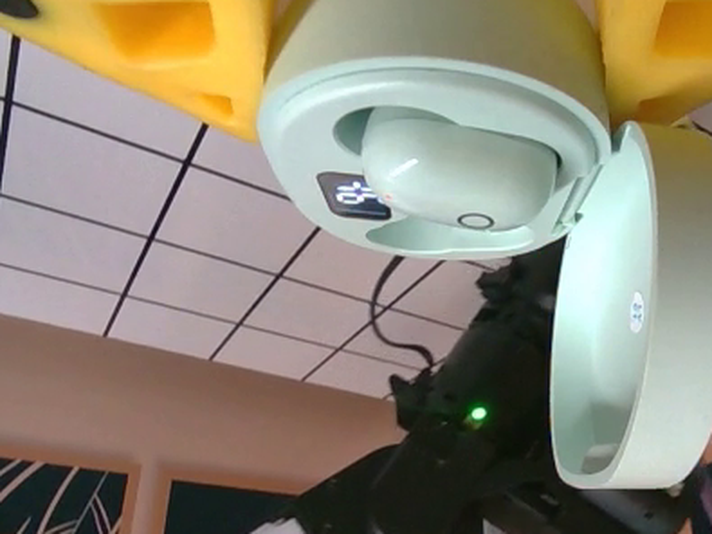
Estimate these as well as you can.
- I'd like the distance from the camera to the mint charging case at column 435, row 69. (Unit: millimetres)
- 63 millimetres
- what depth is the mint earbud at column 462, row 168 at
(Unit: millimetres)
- 71 millimetres
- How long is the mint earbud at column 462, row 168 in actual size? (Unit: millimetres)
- 20 millimetres
